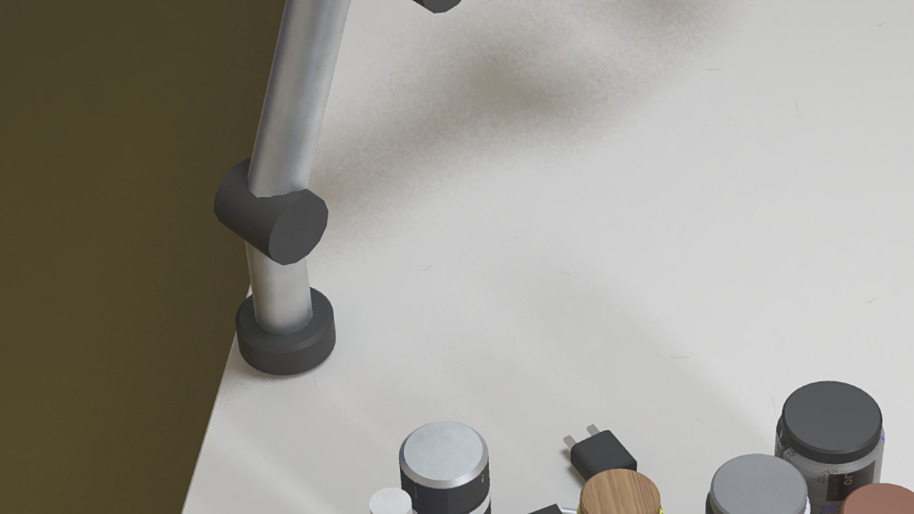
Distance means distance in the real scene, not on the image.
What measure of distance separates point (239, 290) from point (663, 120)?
1091 mm

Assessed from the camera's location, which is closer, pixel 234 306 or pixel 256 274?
pixel 256 274

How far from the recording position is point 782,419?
1758 millimetres

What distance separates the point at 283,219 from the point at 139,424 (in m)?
1.186

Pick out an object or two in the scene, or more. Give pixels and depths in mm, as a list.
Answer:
- charger [598,453]: 1906 mm

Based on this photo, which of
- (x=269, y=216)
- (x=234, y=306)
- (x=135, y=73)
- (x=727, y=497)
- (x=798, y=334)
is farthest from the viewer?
(x=135, y=73)

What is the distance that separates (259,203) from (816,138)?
57.1cm

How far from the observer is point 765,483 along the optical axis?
5.644ft

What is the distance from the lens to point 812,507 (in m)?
1.770

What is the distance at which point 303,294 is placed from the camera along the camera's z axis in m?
1.984

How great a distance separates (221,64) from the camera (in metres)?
3.548

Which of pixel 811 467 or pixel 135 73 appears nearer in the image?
pixel 811 467

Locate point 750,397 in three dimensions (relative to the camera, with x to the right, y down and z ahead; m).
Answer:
(0.239, 0.114, 1.976)

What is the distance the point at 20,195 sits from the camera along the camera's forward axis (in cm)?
335.6

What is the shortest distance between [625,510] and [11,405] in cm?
149.7

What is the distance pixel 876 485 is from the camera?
5.636ft

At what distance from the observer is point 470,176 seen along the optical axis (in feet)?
7.176

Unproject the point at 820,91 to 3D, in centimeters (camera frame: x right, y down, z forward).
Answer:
(33.8, -15.4, 225.4)
